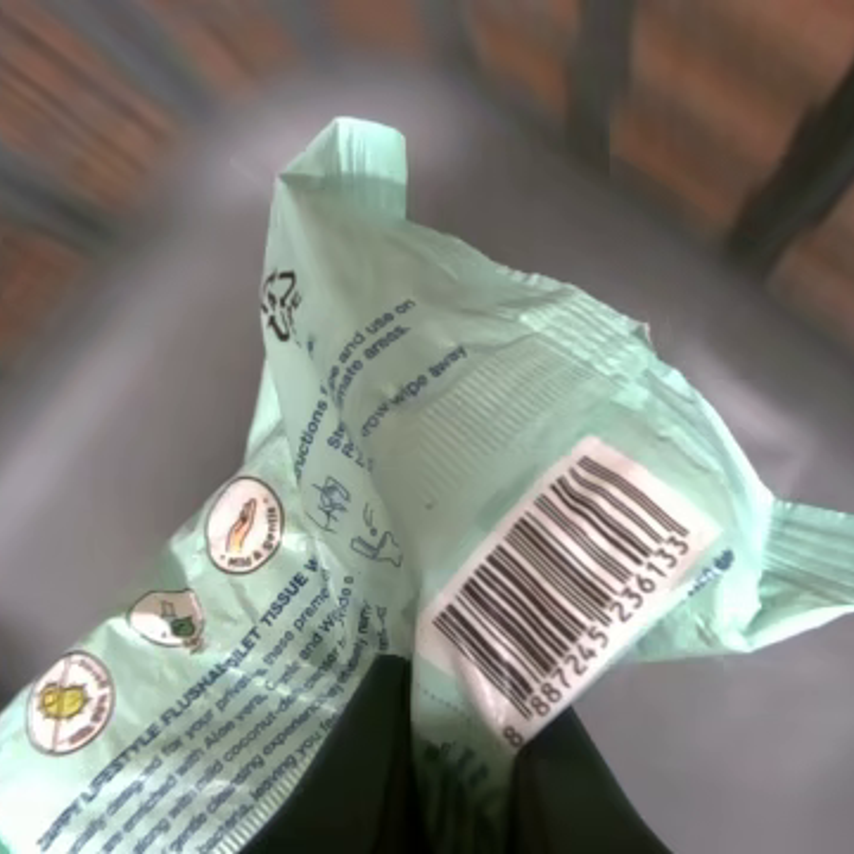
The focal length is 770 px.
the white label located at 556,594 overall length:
2.7 cm
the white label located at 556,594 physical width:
1.6 cm
